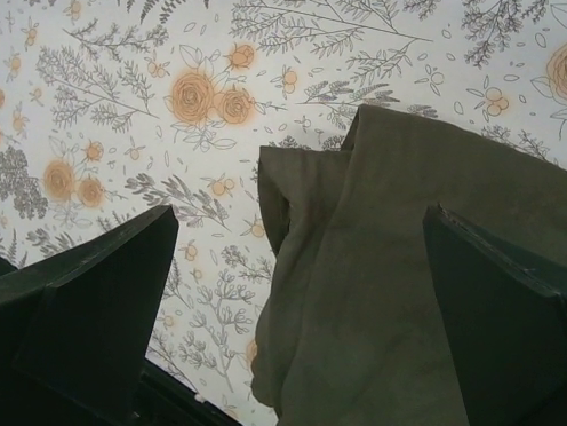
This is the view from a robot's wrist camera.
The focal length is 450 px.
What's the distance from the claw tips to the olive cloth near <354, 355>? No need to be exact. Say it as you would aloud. seventeen centimetres
